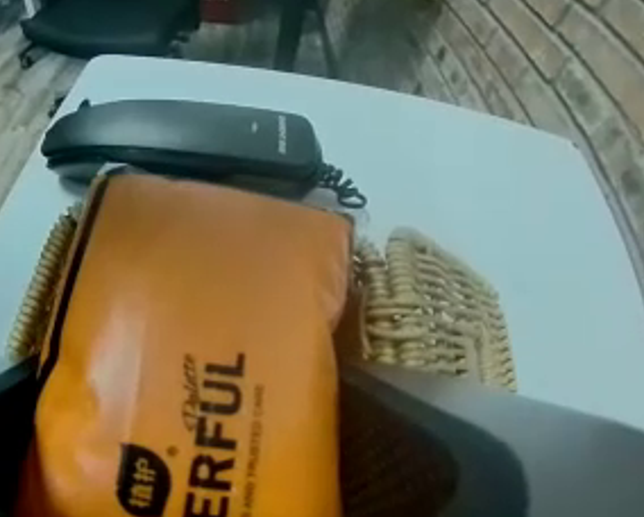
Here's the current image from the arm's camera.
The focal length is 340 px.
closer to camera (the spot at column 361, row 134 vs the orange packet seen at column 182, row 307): The orange packet seen at column 182, row 307.
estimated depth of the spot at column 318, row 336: 109 mm.
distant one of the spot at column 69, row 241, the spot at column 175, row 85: The spot at column 175, row 85.
